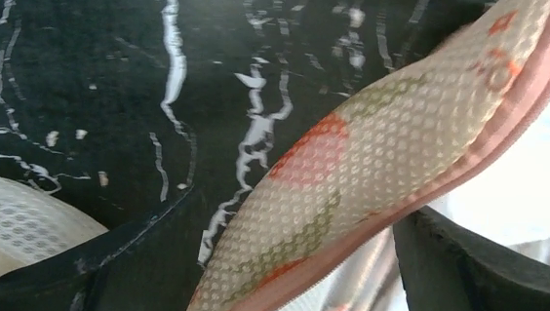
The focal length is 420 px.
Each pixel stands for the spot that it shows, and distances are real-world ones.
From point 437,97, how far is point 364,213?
0.034m

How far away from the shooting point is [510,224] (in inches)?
10.51

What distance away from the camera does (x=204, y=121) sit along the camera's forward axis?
0.681 feet

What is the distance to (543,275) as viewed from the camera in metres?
0.070

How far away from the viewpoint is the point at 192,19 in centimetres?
18.9

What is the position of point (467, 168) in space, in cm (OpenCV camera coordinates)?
(4.3, 0.3, 9.1)

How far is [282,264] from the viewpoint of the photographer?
114 mm

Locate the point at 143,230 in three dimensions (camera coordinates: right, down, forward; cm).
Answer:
(-3.1, 1.8, 10.2)

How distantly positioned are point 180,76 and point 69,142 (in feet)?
0.189

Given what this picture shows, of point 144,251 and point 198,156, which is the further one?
point 198,156

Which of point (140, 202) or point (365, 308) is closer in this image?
point (140, 202)

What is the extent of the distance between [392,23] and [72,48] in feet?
0.500

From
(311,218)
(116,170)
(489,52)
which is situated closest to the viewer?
(489,52)

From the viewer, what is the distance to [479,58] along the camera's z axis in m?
0.090

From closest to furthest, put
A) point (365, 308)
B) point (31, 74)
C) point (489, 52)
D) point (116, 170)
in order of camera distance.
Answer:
point (489, 52) < point (31, 74) < point (116, 170) < point (365, 308)

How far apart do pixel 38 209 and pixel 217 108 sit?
8.8 centimetres

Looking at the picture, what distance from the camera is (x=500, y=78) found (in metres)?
0.085

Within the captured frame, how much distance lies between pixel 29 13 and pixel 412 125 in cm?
15.7

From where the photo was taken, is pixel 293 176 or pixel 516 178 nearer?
pixel 293 176

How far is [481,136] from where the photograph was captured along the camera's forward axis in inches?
3.44

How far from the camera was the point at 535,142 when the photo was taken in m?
0.248

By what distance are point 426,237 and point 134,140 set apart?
147mm

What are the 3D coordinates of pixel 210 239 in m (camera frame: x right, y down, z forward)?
(-0.035, 0.045, 0.233)
